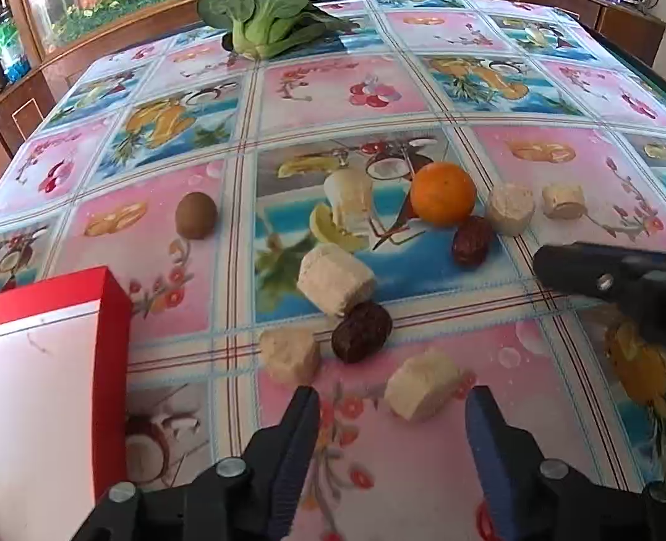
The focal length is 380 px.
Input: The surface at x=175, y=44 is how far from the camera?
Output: 44.1 centimetres, roughly.
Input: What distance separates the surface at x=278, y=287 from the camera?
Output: It's about 17.4 centimetres away.
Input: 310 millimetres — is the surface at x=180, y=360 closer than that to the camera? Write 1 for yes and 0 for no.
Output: 1
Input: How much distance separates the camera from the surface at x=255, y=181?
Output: The camera is 22.1 centimetres from the surface at x=255, y=181.
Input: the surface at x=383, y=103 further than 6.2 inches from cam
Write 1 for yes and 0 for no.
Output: 1
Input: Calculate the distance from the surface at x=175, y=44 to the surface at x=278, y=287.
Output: Estimated: 47.3 centimetres.
